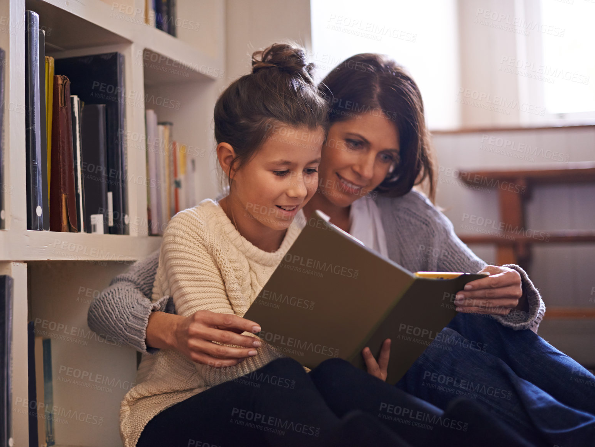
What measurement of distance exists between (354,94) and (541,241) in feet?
2.86

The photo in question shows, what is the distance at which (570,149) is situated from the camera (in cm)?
220

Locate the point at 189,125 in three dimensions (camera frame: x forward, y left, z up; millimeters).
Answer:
(1533, 308, 277)

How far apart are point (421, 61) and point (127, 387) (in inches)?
66.4

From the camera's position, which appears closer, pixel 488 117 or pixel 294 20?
pixel 294 20

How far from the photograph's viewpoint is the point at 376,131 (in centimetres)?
125

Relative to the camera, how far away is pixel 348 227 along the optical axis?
1.39m

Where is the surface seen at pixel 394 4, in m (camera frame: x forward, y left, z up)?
(2.14, -0.38, 0.87)

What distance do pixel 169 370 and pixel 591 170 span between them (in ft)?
4.84

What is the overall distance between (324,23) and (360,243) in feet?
3.53

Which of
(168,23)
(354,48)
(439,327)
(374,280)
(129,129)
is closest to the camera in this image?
(374,280)

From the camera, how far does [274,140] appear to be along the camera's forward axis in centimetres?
106

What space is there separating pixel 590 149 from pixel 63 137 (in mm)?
1979

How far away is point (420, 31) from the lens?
7.21 ft

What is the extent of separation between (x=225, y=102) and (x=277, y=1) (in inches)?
22.7

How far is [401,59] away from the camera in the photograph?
220 centimetres

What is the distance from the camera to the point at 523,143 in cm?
223

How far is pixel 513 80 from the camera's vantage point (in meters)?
2.40

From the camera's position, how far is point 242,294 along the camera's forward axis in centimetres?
107

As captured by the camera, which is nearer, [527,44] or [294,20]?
[294,20]

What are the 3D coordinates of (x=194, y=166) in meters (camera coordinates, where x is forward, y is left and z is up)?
(1.54, 0.30, 0.16)

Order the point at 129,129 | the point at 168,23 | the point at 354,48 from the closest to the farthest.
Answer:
1. the point at 129,129
2. the point at 168,23
3. the point at 354,48

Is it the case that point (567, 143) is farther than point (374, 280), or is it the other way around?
point (567, 143)
